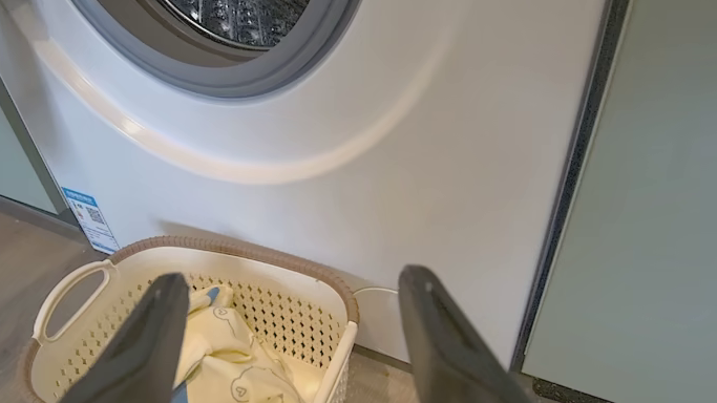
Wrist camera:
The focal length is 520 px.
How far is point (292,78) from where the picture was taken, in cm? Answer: 40.2 cm.
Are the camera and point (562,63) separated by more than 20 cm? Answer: yes
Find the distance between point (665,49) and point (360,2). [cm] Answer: The distance is about 17.3 cm.
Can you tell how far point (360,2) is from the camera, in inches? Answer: 13.4 in from the camera.
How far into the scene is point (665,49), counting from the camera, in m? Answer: Depth: 0.273 m.
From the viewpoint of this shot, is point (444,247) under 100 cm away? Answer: yes
